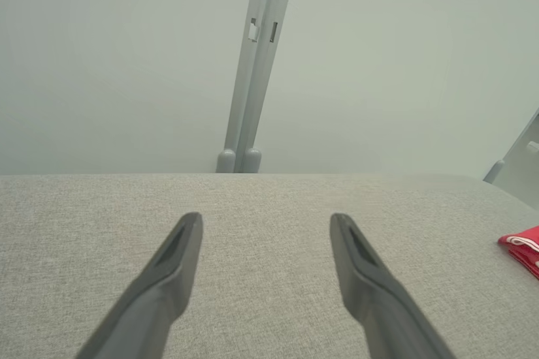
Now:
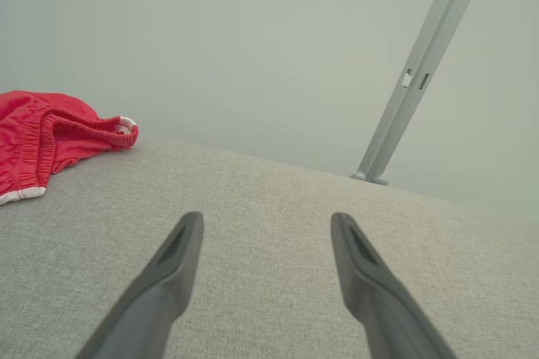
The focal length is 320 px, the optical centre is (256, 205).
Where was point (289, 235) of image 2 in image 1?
[72, 337]
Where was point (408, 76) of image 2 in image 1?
[254, 27]
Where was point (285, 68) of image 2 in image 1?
[94, 33]
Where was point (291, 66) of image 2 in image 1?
[101, 28]
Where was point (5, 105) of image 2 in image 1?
out of view
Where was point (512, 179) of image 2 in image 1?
[380, 126]
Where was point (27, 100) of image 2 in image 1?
out of view
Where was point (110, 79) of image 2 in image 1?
out of view
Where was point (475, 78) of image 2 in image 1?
[327, 22]
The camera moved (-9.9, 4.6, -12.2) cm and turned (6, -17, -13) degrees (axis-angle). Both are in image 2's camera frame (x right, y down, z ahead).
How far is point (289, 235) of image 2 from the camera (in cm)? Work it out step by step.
Match in image 1: (72, 337)
Lens distortion: small
Corrected for the turn = (72, 337) rotated by (-6, 17, 13) degrees = (152, 327)
Shift in x = 152 - 289 = -137 px
Pixels from centre = 152 - 256 = -104 px
Depth = (focal length · move right - pixels from centre · move ahead) / shift = (320 · (-9.9) - (-104) · (-12.2)) / (-137) = (-3168 - 1268.8) / (-137) = -4436.8 / (-137) = 32.4 cm
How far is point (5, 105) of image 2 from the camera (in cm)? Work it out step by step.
Match in image 1: out of view, so can't triangulate
Depth by eye ≈ 33.4 cm
